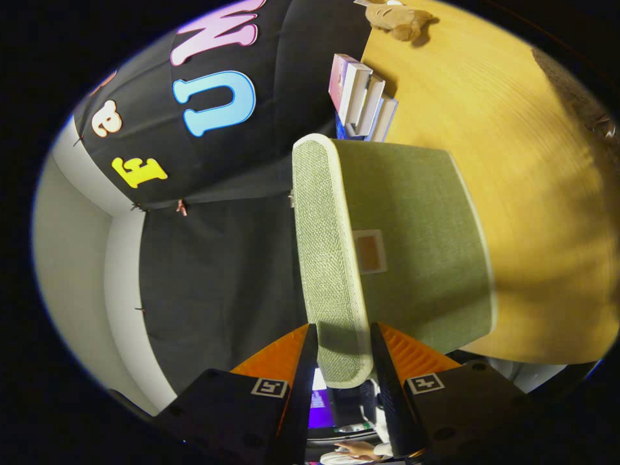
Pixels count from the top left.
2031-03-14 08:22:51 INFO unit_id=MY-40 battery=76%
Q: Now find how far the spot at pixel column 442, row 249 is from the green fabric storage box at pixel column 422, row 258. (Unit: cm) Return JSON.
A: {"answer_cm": 2.8}
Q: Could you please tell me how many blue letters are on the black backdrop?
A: There is one blue letter on the black backdrop.
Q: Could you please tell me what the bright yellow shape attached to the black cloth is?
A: A letter F
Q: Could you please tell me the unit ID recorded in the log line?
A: The unit ID recorded in the log line is MY-40.
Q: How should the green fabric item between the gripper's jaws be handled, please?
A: Please grip it gently but firmly by its edge, so the fabric is not crushed and it does not slip.
